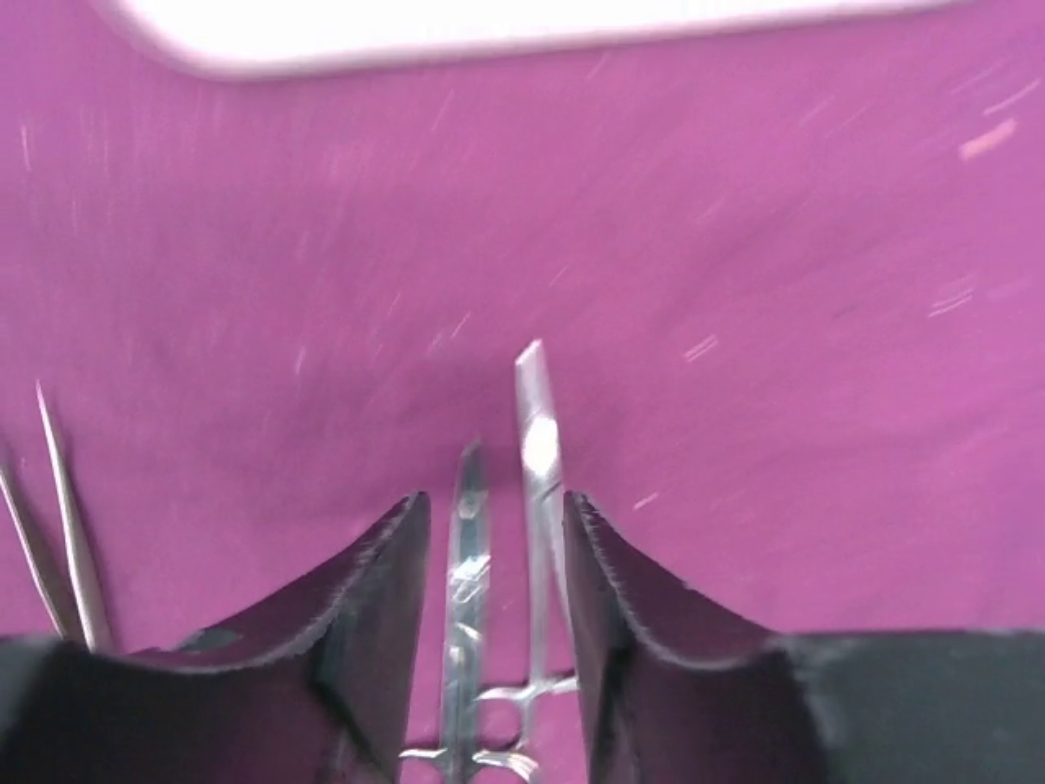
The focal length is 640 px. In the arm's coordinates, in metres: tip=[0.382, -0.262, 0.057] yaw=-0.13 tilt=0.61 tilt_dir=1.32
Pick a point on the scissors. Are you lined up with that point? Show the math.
Scissors: pixel (71, 596)
Going straight down, the gripper lands at: (491, 446)
Error right in the image ≈ -0.125 m
Error up in the image ≈ -0.045 m
Image right, in the arm's axes = (cos(yaw), sin(yaw)) = (cos(-0.13), sin(-0.13)) = (0.992, -0.130)
Image up, in the arm's axes = (-sin(yaw), cos(yaw)) = (0.130, 0.992)
Move = error right · image right + error up · image up = -0.125 · (0.992, -0.130) + (-0.045) · (0.130, 0.992) = (-0.130, -0.028) m
New position = tip + move = (0.382, -0.262) + (-0.130, -0.028) = (0.252, -0.290) m
Length of the move = √((-0.130)² + (-0.028)²) = 0.133 m
Lined up (within 0.02 m)? 0.133 ≥ 0.02, so no
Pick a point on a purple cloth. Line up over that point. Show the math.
Purple cloth: pixel (768, 244)
Going straight down, the gripper lands at: (491, 446)
Error right in the image ≈ 0.080 m
Error up in the image ≈ 0.059 m
Image right, in the arm's axes = (cos(yaw), sin(yaw)) = (cos(-0.13), sin(-0.13)) = (0.992, -0.130)
Image up, in the arm's axes = (-sin(yaw), cos(yaw)) = (0.130, 0.992)
Move = error right · image right + error up · image up = 0.080 · (0.992, -0.130) + 0.059 · (0.130, 0.992) = (0.087, 0.048) m
New position = tip + move = (0.382, -0.262) + (0.087, 0.048) = (0.469, -0.214) m
Length of the move = √(0.087² + 0.048²) = 0.099 m
Lined up before moving (within 0.02 m)? 0.099 ≥ 0.02, so no
